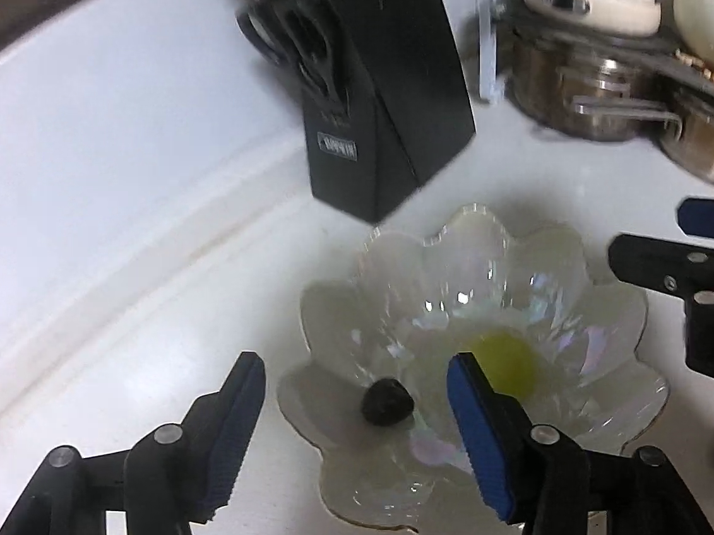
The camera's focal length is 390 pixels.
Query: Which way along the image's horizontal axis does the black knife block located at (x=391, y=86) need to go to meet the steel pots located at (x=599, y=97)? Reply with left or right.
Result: Right
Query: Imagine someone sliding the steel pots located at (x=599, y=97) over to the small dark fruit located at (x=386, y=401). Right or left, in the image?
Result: Left
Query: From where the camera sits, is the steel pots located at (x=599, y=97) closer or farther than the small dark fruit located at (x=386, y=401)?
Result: Farther
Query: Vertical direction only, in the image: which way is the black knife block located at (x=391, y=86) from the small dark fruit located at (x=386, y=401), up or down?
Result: Up
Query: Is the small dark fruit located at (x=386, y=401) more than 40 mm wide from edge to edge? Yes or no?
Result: No
